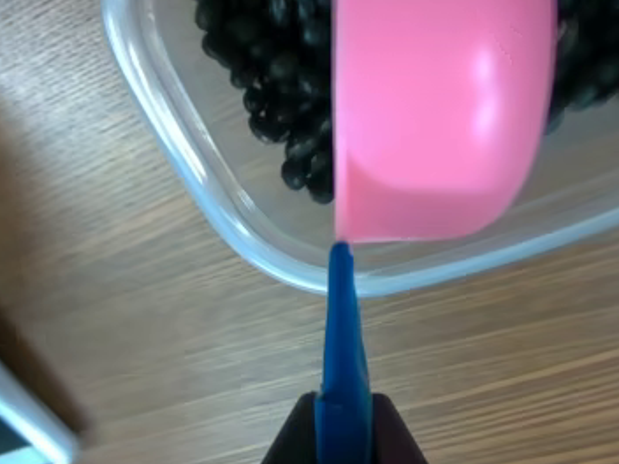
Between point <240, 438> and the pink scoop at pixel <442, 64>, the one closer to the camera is the pink scoop at pixel <442, 64>.
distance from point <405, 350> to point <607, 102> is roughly 5.3 inches
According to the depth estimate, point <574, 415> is 9.8 inches from the camera.
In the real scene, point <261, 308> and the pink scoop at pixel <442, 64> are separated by 6.9 inches, point to point.
